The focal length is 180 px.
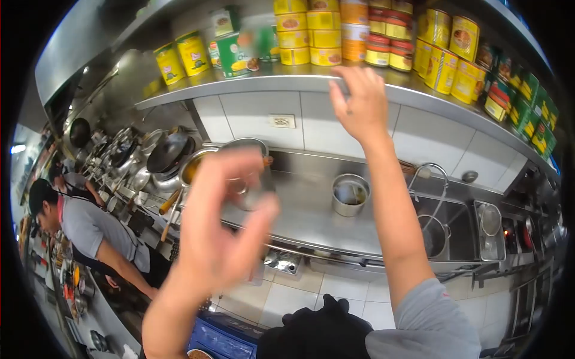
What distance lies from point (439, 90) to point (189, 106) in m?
1.116

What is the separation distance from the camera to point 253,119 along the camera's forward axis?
85.0 centimetres

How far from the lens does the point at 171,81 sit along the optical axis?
0.570 metres

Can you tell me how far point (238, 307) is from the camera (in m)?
1.230

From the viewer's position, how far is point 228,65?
371 millimetres

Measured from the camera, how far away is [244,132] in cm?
89.9

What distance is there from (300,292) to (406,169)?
115.9cm

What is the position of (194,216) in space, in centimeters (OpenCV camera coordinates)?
(-8.1, 2.7, 13.7)

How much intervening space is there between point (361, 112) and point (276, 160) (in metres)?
1.128

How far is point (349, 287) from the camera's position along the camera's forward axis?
1.273 meters

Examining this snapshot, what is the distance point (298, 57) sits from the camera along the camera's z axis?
1.308ft

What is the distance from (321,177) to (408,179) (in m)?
0.618

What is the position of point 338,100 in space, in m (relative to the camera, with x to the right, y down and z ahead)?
(0.081, -0.147, 0.290)

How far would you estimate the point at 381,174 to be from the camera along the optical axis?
0.286 meters

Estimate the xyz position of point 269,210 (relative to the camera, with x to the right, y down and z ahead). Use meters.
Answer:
(-0.021, 0.025, 0.174)

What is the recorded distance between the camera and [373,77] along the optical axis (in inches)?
10.06
